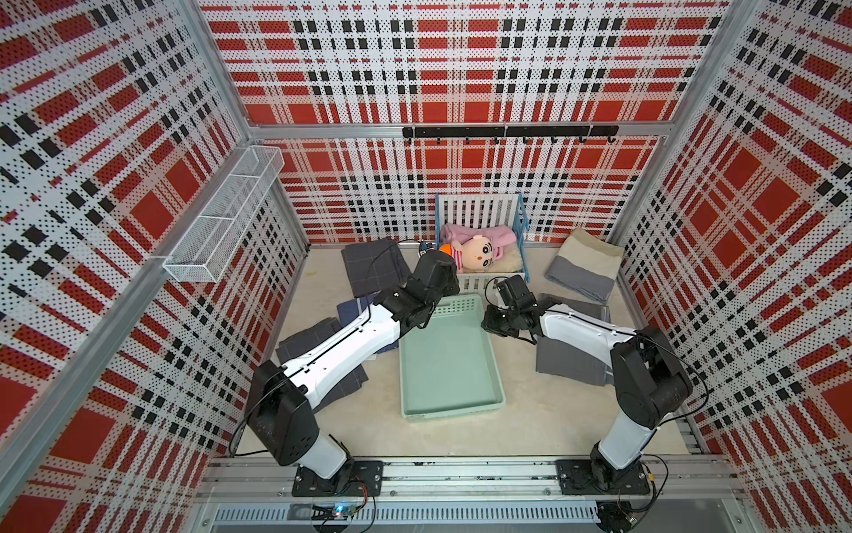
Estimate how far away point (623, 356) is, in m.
0.475
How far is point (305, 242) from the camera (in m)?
1.254
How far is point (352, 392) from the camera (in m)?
0.871
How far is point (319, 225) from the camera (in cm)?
122.1
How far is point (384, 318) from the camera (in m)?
0.533
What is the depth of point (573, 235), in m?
1.217
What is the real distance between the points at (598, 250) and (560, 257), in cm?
15.8
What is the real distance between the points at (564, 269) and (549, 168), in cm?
34.6
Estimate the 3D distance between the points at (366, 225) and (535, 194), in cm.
63.2
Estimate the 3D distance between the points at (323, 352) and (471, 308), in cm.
60.5
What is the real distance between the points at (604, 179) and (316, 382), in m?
1.051
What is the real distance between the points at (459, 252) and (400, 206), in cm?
31.7
